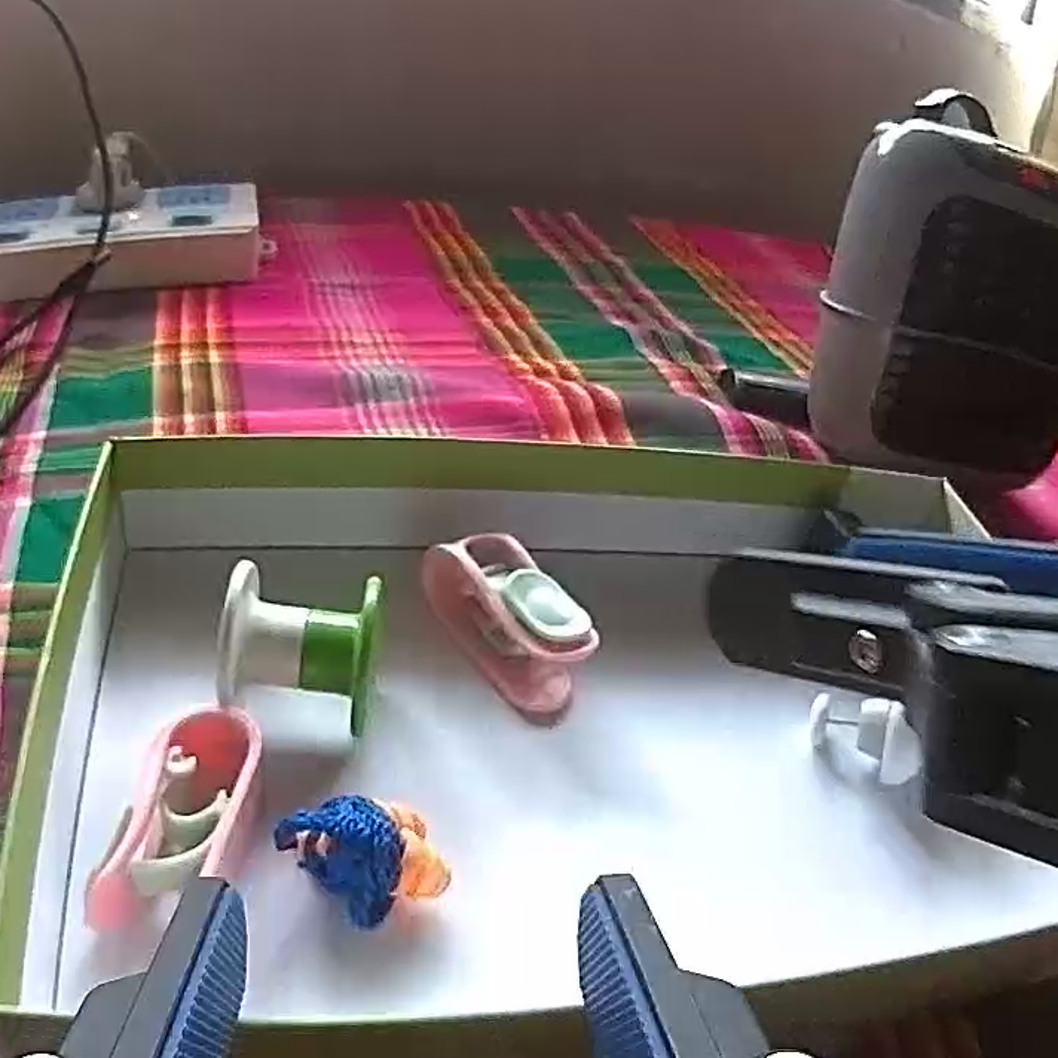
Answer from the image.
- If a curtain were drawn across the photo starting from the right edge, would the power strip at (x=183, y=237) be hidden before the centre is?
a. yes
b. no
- b
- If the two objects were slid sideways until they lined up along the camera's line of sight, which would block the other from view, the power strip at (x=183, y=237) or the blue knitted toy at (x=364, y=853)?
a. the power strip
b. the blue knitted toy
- b
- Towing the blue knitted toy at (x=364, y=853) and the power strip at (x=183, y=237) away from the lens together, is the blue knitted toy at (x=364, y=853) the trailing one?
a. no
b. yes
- b
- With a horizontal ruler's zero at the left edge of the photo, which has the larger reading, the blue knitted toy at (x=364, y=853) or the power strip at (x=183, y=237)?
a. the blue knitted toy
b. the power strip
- a
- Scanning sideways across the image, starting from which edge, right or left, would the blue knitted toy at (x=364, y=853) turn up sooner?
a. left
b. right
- a
